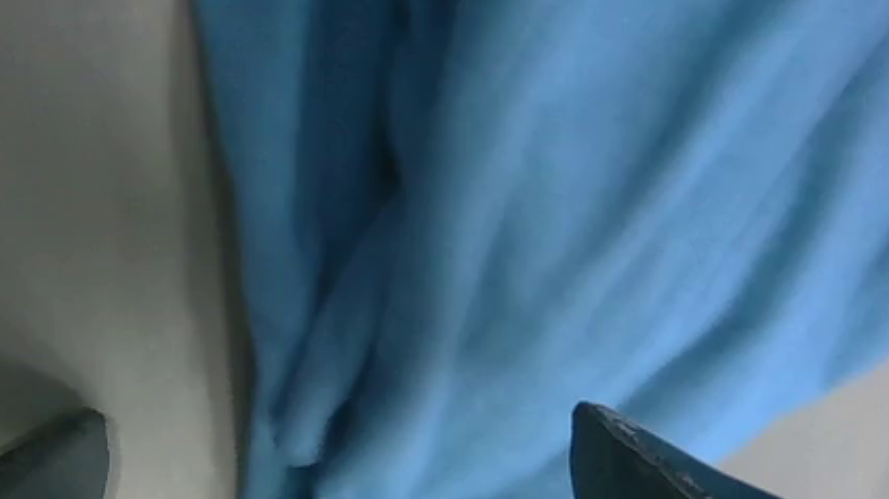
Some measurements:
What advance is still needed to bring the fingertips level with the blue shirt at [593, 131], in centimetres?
2.7
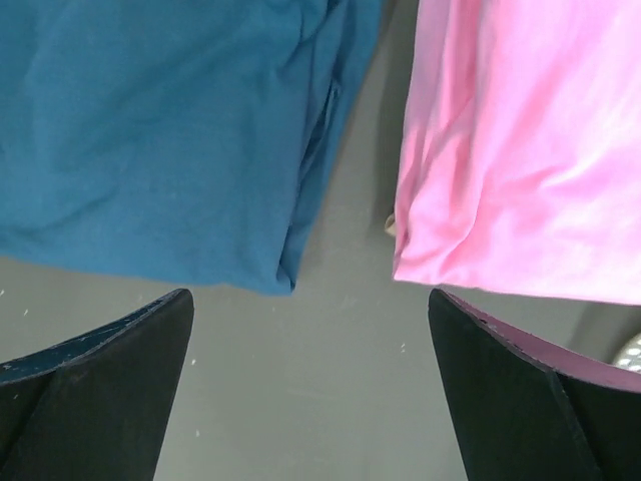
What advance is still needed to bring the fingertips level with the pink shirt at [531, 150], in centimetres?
9.1
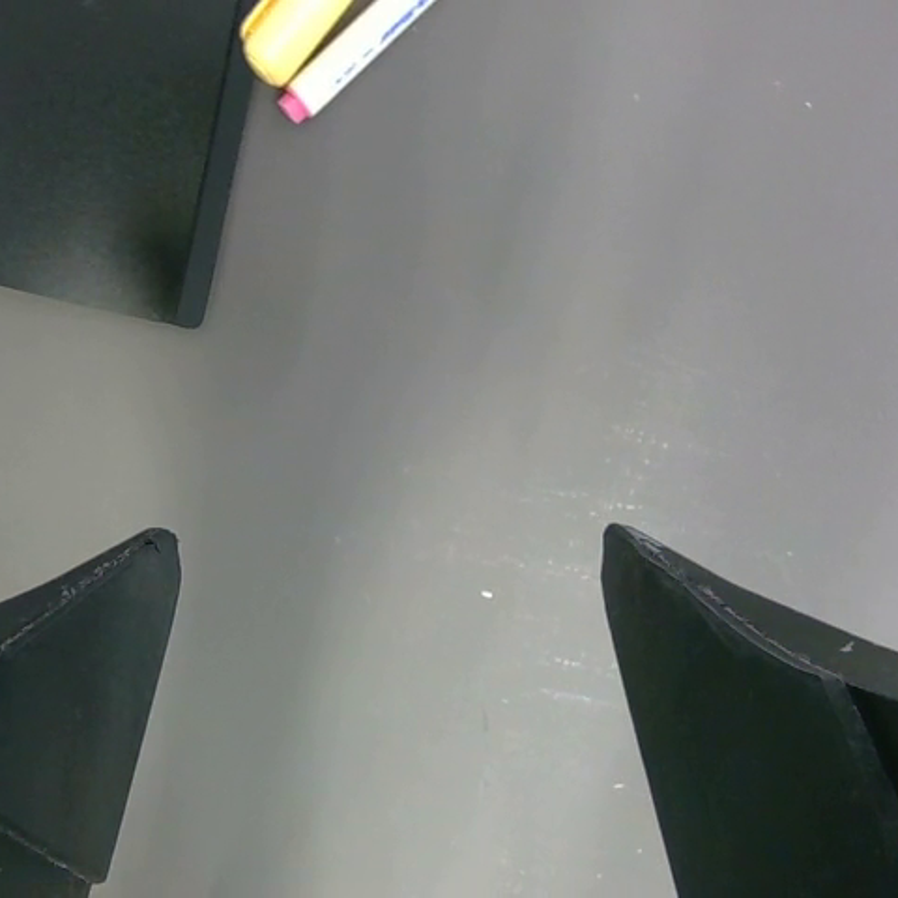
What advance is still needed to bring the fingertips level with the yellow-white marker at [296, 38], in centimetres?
17.8
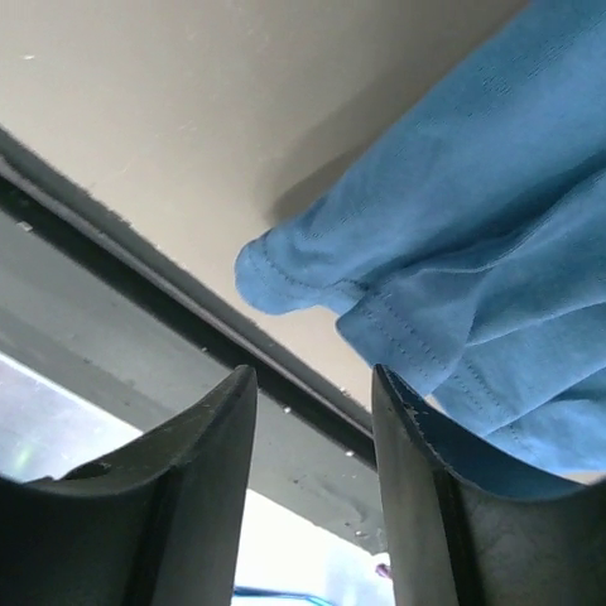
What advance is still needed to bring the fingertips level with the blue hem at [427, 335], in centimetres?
0.9
